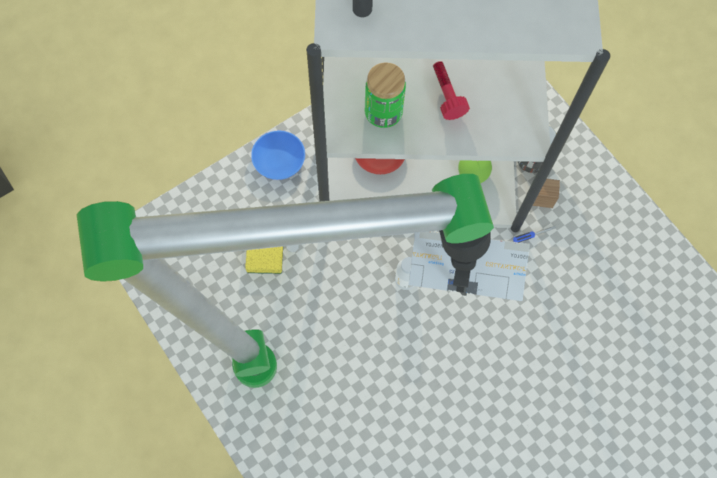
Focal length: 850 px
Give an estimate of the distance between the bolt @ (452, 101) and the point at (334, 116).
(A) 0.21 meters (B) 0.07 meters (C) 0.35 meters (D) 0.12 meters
(A)
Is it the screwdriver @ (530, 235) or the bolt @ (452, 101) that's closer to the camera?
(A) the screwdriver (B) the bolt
(B)
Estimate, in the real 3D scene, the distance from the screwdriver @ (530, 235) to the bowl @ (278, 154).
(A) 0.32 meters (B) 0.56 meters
(B)
